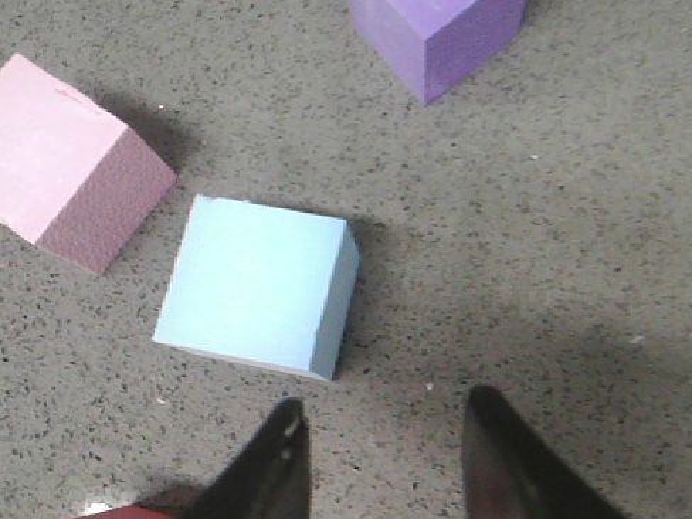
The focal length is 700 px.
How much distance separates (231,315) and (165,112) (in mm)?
139

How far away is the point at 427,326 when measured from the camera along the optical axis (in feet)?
1.036

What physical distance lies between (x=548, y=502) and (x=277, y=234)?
0.201 metres

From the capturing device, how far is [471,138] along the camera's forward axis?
335 mm

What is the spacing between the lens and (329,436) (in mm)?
309

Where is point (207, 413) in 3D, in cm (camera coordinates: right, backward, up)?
(-6.1, -31.7, -6.9)

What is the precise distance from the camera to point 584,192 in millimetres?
323

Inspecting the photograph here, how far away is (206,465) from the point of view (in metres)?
0.311

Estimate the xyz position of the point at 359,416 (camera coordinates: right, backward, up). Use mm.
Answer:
(6, -309, -69)

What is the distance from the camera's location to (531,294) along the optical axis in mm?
314

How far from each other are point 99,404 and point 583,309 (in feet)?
0.727

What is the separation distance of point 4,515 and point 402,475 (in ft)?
0.570

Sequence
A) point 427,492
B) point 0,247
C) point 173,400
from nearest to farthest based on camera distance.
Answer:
point 427,492, point 173,400, point 0,247

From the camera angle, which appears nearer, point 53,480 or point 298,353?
point 298,353

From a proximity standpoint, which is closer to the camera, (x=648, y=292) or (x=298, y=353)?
(x=298, y=353)

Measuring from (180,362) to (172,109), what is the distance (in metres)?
0.126

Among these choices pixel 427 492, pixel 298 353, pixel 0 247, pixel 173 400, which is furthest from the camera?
pixel 0 247

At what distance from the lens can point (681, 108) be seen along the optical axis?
12.93 inches

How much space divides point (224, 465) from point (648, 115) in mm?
255

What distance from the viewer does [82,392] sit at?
12.79 inches

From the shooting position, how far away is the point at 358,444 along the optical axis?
30.6cm

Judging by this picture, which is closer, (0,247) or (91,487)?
(91,487)

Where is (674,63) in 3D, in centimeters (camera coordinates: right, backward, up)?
(16.0, -33.4, 9.6)
